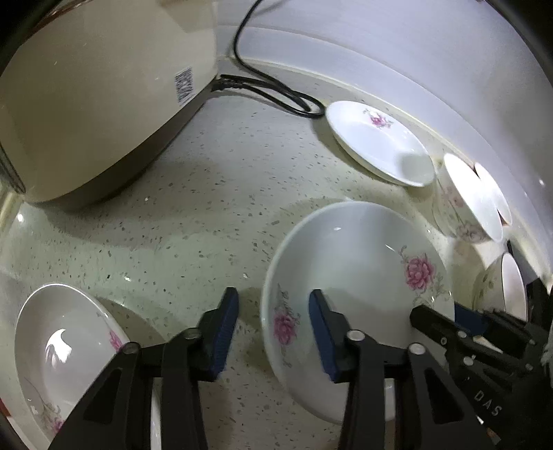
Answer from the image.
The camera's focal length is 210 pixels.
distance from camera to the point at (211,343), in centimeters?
7.2 cm.
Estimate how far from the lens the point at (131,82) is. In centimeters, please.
7.6 cm.
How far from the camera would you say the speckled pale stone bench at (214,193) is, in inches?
6.1 in.
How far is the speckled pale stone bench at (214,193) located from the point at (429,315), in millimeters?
178 mm.
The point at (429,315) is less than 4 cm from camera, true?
No.
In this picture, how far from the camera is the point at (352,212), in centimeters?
13.5 cm.
